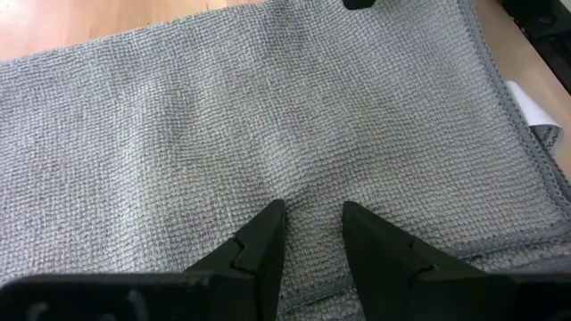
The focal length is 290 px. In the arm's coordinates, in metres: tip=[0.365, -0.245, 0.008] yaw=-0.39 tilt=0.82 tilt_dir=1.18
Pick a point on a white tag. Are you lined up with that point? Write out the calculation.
White tag: pixel (544, 126)
Going straight down, the gripper lands at: (314, 213)
Gap right in the picture ≈ 0.086 m
Gap up in the picture ≈ 0.028 m
Picture right, in the arm's axes = (cos(yaw), sin(yaw)) = (cos(-0.39), sin(-0.39)) = (0.925, -0.380)
Picture up, in the arm's axes = (-sin(yaw), cos(yaw)) = (0.380, 0.925)
Move = gap right · picture right + gap up · picture up = 0.086 · (0.925, -0.380) + 0.028 · (0.380, 0.925) = (0.090, -0.007) m
New position = tip + move = (0.365, -0.245) + (0.090, -0.007) = (0.455, -0.252) m
Distance to move = √(0.090² + (-0.007)²) = 0.090 m
Lined up (within 0.02 m)? 0.090 ≥ 0.02, so no
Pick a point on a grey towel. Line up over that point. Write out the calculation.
Grey towel: pixel (308, 102)
Going straight down, the gripper lands at: (314, 213)
Gap right in the picture ≈ -0.001 m
Gap up in the picture ≈ 0.043 m
Picture right, in the arm's axes = (cos(yaw), sin(yaw)) = (cos(-0.39), sin(-0.39)) = (0.925, -0.380)
Picture up, in the arm's axes = (-sin(yaw), cos(yaw)) = (0.380, 0.925)
Move = gap right · picture right + gap up · picture up = -0.001 · (0.925, -0.380) + 0.043 · (0.380, 0.925) = (0.015, 0.040) m
New position = tip + move = (0.365, -0.245) + (0.015, 0.040) = (0.380, -0.205) m
Distance to move = √(0.015² + 0.040²) = 0.043 m
Lined up to begin with (within 0.02 m)? 0.043 ≥ 0.02, so no
